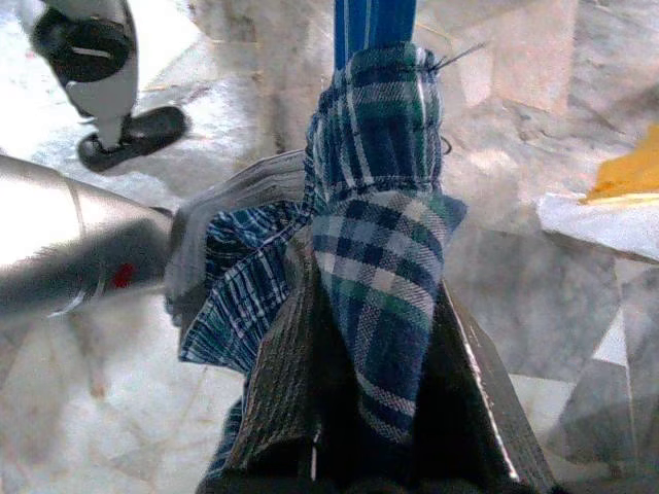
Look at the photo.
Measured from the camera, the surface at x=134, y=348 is 71.9 cm away.
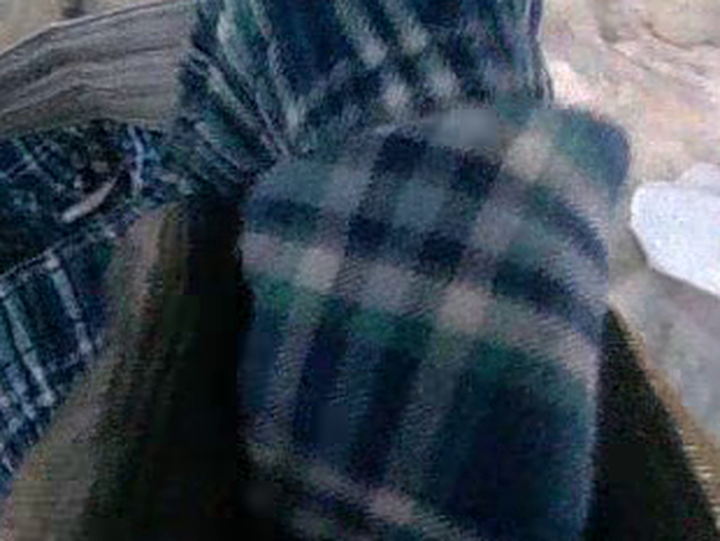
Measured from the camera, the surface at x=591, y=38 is 97.0 cm away.
